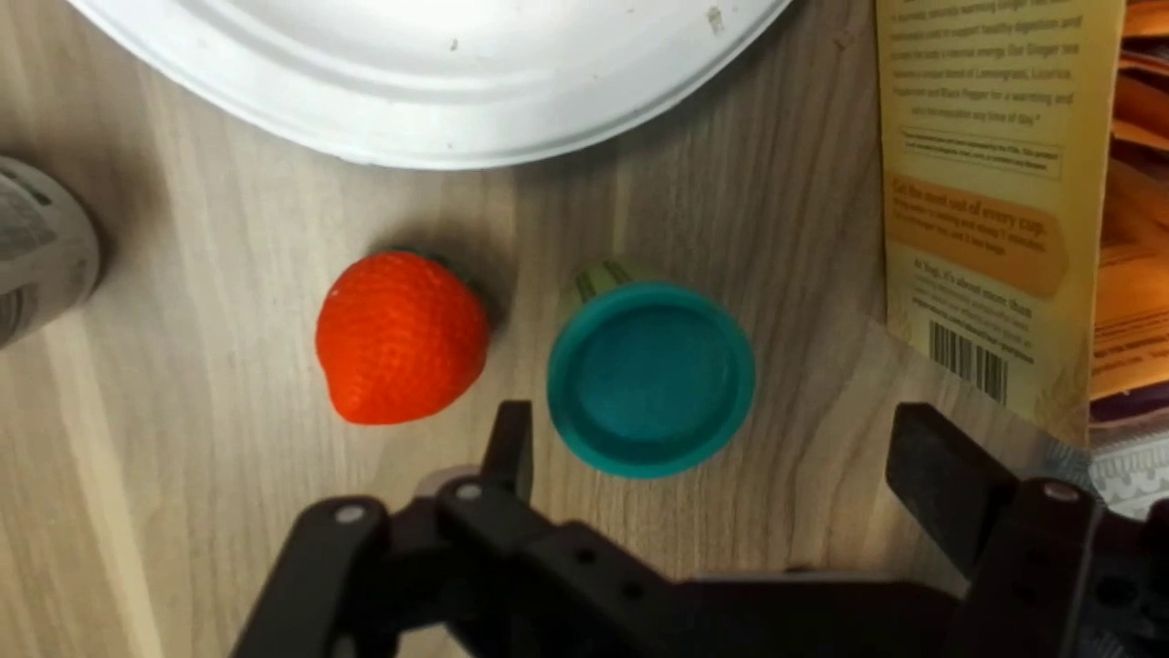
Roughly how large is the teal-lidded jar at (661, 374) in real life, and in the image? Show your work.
True size ≈ 5.1 cm
Edges: (551, 355), (753, 390)
Size in the image = √((753 − 551)² + (390 − 355)²) = 205 px
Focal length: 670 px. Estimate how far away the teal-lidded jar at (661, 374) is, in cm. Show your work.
Distance = focal length × true size ÷ size in the image = 670 × 5.1 ÷ 205 = 16.7 cm
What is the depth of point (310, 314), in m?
0.200
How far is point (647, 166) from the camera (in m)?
0.195
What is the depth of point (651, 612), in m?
0.080
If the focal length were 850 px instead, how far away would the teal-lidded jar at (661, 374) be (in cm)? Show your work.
Distance = focal length × true size ÷ size in the image = 850 × 5.1 ÷ 205 = 21.1 cm
